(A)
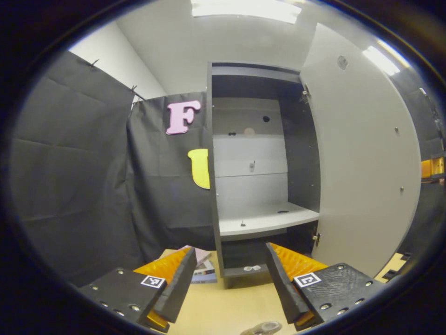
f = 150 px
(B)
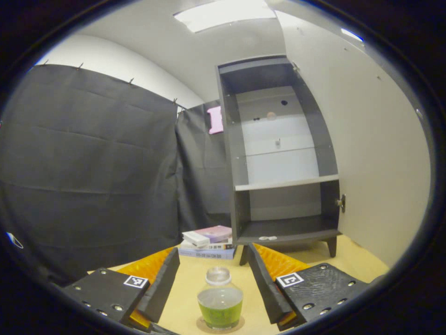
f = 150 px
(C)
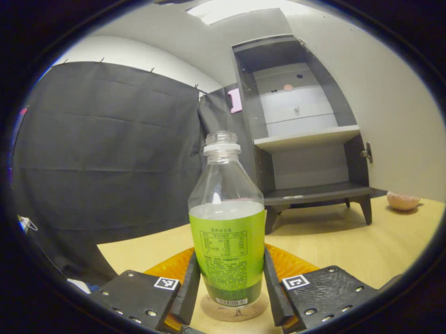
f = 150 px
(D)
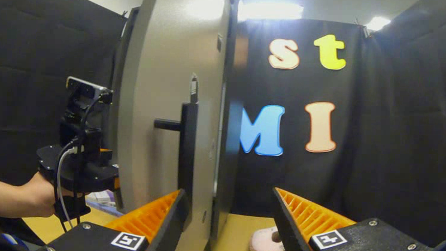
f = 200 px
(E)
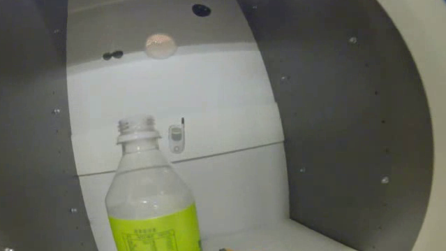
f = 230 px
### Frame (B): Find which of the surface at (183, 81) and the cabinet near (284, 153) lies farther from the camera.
the surface at (183, 81)

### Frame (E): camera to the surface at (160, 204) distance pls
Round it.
12 centimetres

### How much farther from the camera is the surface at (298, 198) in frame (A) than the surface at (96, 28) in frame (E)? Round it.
27 centimetres

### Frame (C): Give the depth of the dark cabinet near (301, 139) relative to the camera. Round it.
41 centimetres

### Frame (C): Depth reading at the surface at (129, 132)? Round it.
86 centimetres

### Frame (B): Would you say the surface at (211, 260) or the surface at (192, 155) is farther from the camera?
the surface at (192, 155)

